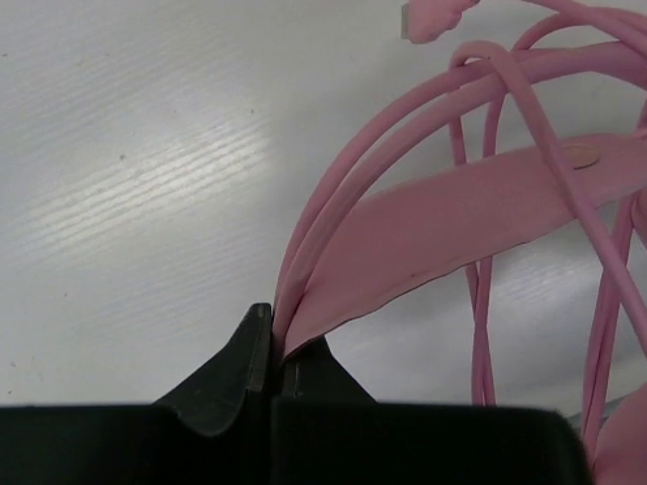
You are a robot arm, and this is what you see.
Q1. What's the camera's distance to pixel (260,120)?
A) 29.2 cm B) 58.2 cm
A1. A

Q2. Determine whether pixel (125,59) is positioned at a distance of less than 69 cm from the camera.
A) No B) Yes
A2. B

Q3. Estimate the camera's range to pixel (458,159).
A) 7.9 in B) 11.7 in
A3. B

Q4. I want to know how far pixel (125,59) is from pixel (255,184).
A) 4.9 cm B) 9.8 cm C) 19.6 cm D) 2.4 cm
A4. B

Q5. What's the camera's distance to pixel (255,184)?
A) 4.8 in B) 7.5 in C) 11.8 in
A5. C

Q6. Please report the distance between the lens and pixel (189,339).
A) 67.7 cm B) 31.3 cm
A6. B

